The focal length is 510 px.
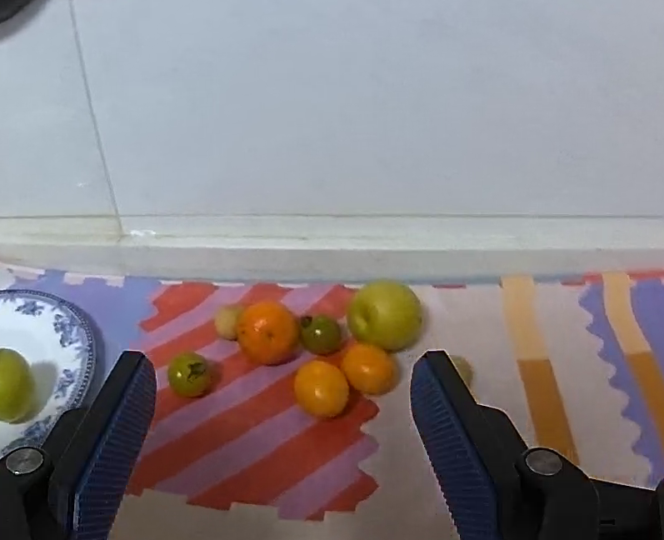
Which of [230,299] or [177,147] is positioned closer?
[177,147]

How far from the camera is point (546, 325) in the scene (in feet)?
1.174

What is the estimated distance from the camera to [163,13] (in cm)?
29.7

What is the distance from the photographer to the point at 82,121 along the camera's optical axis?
348mm

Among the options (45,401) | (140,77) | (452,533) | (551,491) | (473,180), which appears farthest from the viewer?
(473,180)

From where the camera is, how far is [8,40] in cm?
30.7

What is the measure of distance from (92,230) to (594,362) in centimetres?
41.0

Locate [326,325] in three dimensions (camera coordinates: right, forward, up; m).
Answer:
(-0.004, 0.341, -0.037)

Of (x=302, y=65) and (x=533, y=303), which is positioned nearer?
(x=302, y=65)

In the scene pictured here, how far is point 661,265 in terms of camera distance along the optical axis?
1.208ft

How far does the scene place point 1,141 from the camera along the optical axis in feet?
1.185

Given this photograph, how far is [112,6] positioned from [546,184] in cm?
33.5

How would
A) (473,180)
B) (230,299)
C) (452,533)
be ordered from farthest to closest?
(230,299) → (473,180) → (452,533)

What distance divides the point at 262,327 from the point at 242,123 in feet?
0.463

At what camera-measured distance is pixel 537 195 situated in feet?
1.182

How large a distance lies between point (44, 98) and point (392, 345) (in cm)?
31.7

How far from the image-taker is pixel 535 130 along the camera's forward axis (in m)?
0.331

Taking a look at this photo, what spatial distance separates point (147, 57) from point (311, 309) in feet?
0.710

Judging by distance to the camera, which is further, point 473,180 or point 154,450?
point 473,180

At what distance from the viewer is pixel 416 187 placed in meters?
0.364

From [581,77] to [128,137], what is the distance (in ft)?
1.082

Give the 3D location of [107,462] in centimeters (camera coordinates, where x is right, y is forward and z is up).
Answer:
(-4.0, 8.2, -3.6)

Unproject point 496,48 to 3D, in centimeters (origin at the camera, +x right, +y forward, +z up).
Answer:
(11.0, 29.9, 14.0)
